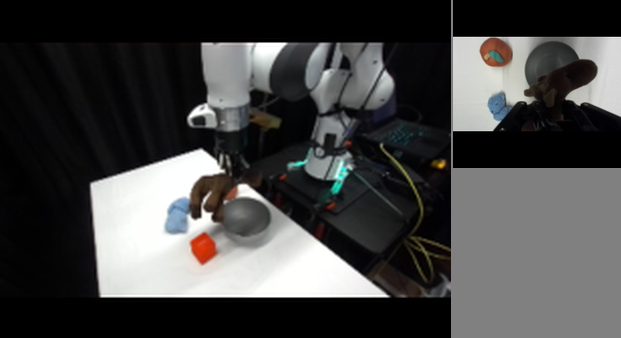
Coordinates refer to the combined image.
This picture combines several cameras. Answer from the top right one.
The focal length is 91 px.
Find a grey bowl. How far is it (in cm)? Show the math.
Position in the image: (550, 60)
Endpoints: (525, 71), (569, 46)
Span in the image = sqrt((569 - 525)**2 + (71 - 46)**2) = 51 px
True span ~ 17.1 cm
Distance from the camera = focal length * true span / span in the image = 91 * 17.1 / 51 = 30.5 cm
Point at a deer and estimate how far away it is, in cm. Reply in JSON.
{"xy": [565, 83], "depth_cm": 11.8}
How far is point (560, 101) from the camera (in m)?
0.122
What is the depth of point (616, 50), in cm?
32.1
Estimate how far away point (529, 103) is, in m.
0.384
